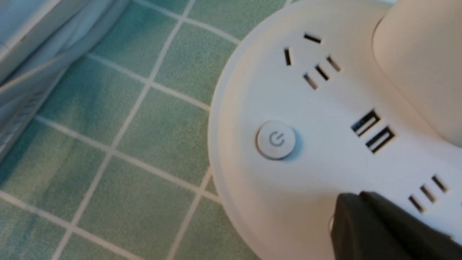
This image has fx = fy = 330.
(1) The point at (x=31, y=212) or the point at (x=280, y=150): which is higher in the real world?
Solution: It's the point at (x=280, y=150).
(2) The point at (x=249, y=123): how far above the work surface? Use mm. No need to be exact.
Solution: Its height is 30 mm.
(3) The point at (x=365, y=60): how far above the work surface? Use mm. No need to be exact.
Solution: Its height is 30 mm.
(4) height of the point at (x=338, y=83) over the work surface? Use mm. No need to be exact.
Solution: Its height is 30 mm.
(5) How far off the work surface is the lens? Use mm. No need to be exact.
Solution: It's 156 mm up.
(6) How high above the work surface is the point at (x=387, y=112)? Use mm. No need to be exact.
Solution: Its height is 30 mm.
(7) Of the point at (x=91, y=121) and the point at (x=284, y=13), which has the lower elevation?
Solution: It's the point at (x=91, y=121).
